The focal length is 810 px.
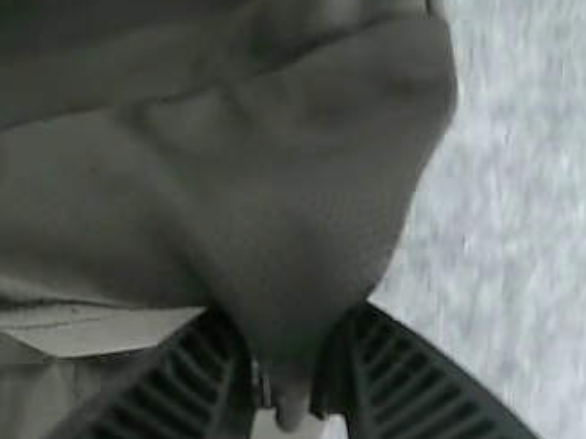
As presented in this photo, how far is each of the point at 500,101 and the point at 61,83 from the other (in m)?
0.120

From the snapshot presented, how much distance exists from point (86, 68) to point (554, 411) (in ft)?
0.553

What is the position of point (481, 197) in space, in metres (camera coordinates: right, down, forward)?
(0.056, -0.006, 0.237)

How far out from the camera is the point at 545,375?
9.72 inches

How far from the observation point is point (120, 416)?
0.100m

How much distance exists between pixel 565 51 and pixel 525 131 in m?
0.026

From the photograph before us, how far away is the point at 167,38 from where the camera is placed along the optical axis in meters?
0.210

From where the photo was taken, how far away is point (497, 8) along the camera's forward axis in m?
0.226

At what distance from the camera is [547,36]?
226 mm

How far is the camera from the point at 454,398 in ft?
0.332

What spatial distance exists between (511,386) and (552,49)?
0.103m

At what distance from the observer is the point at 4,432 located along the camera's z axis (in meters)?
0.228

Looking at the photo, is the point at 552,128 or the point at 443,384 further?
the point at 552,128

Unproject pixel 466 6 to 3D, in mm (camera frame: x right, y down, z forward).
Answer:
(50, -61, 226)

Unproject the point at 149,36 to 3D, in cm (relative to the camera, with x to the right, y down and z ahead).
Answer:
(-3.7, -4.7, 21.1)

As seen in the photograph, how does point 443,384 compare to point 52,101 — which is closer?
point 443,384

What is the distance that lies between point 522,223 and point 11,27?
0.151 m

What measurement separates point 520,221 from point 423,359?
5.48 inches

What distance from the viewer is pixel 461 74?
0.230m

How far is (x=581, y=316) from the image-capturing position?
0.794 feet
